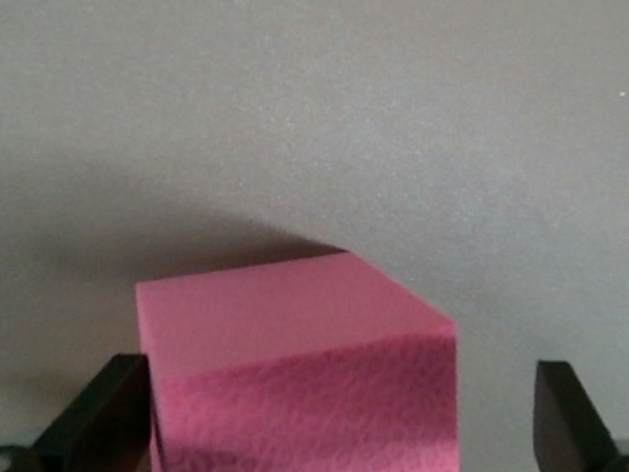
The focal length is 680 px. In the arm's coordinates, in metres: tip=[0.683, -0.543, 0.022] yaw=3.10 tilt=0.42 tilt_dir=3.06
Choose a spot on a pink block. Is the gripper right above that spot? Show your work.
Pink block: pixel (304, 375)
Spot straight below the gripper: (342, 395)
Error right in the image ≈ -0.019 m
Error up in the image ≈ 0.022 m
Image right, in the arm's axes = (cos(yaw), sin(yaw)) = (cos(3.10), sin(3.10)) = (-0.999, 0.042)
Image up, in the arm's axes = (-sin(yaw), cos(yaw)) = (-0.042, -0.999)
Move = error right × image right + error up × image up = -0.019 × (-0.999, 0.042) + 0.022 × (-0.042, -0.999) = (0.018, -0.023) m
Goal = tip + move = (0.683, -0.543) + (0.018, -0.023) = (0.701, -0.566) m
Length of the move = √(0.018² + (-0.023)²) = 0.029 m
Lined up (within 0.02 m)? 0.029 ≥ 0.02, so no
